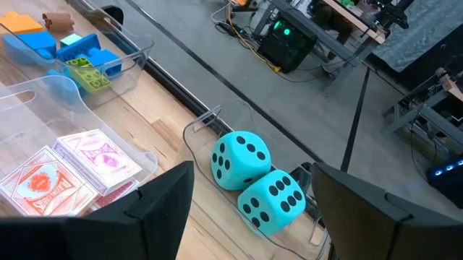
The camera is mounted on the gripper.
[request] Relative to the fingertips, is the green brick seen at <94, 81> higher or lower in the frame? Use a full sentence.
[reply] The green brick seen at <94, 81> is higher in the frame.
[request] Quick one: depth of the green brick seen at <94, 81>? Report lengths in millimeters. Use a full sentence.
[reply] In this image, the depth of the green brick seen at <94, 81> is roughly 382 millimetres.
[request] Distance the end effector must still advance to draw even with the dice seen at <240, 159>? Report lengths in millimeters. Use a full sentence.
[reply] Looking down the gripper's axis, the fingertips are behind the dice seen at <240, 159> by 240 millimetres.
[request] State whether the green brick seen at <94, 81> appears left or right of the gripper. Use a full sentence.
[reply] From the hand's current position, the green brick seen at <94, 81> is to the left.
